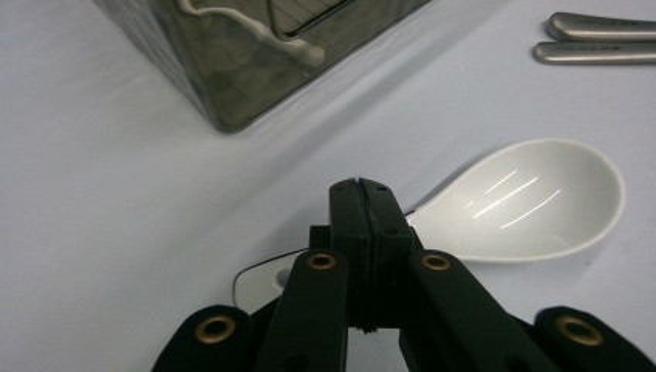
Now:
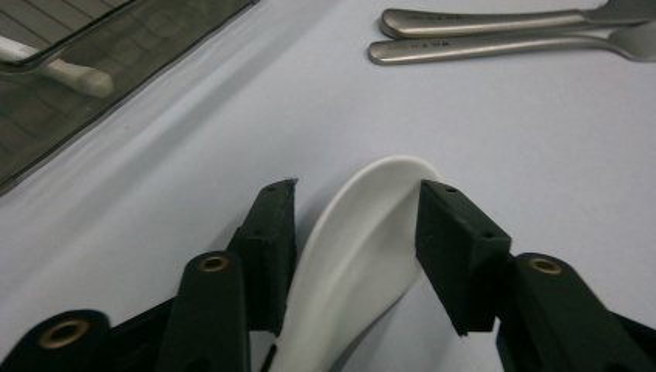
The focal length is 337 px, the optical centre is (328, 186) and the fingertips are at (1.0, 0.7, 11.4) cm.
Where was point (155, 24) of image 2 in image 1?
[359, 12]
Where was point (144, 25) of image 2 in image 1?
[353, 12]
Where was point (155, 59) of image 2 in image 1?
[350, 41]
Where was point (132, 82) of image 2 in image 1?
[334, 58]
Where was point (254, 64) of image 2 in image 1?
[428, 52]
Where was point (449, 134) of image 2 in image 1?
[612, 132]
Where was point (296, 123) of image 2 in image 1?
[463, 104]
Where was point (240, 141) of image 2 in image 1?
[416, 112]
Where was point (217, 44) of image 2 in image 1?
[397, 33]
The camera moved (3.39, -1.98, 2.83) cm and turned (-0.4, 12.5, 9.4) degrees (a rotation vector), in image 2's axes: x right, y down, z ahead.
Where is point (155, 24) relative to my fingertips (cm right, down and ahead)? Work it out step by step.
Match in image 1: (359, 12)
Lens distortion: small
Without the rotation = (359, 12) rotated by (0.4, -12.5, -9.4) degrees = (256, 10)
Disparity in x = 256 - 155 = 101 px
Pixels from centre = 256 - 328 = -72 px
Depth = (focal length * move right - pixels from centre * move ahead) / disparity = (337 * 3.39 - (-72) * 2.83) / 101 = (1142.43 - (-203.76)) / 101 = 1346.19 / 101 = 13.3 cm
Right of the camera = (x - centre x) * depth / focal length = (155 - 328) * 13.3 / 337 = -6.8 cm
Down from the camera = (y - centre y) * depth / focal length = (24 - 186) * 13.3 / 337 = -6.4 cm
From the fingertips = (right, down, depth) - fingertips = (-6.8, -6.4, 13.3) - (1.0, 0.7, 11.4) = (-7.8, -7.1, 1.9) cm
Between the fingers? no
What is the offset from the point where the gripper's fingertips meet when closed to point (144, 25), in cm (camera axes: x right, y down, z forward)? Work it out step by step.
Match in image 1: (353, 12)
Lens distortion: small
Without the rotation = (353, 12) rotated by (0.4, -12.5, -9.4) degrees = (250, 10)
Disparity in x = 250 - 144 = 106 px
Pixels from centre = 250 - 328 = -78 px
Depth = (focal length * move right - pixels from centre * move ahead) / disparity = (337 * 3.39 - (-78) * 2.83) / 106 = (1142.43 - (-220.74)) / 106 = 1363.17 / 106 = 12.9 cm
Right of the camera = (x - centre x) * depth / focal length = (144 - 328) * 12.9 / 337 = -7.0 cm
Down from the camera = (y - centre y) * depth / focal length = (25 - 186) * 12.9 / 337 = -6.2 cm
From the fingertips = (right, down, depth) - fingertips = (-7.0, -6.2, 12.9) - (1.0, 0.7, 11.4) = (-8.0, -6.9, 1.5) cm
Between the fingers? no
